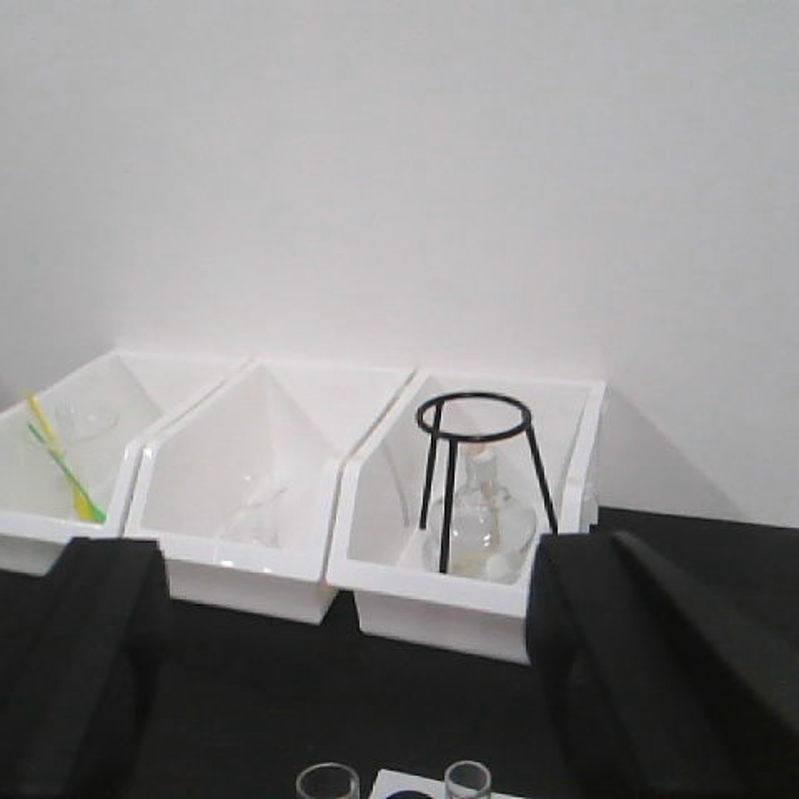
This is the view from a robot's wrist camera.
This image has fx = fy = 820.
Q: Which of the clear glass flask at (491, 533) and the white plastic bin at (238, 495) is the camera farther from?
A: I think the white plastic bin.
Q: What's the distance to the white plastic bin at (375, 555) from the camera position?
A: Around 59.2 centimetres.
